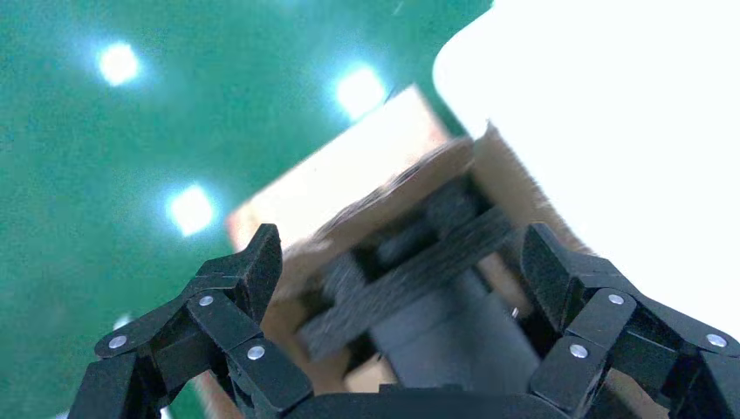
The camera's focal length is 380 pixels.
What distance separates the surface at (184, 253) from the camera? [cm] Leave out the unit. 49.3
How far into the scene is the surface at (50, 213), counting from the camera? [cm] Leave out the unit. 52.1
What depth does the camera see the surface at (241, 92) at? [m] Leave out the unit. 0.474
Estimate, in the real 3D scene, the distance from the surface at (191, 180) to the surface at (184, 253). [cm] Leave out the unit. 9.6
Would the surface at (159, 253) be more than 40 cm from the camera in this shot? yes
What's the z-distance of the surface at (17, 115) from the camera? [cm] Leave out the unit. 52.2
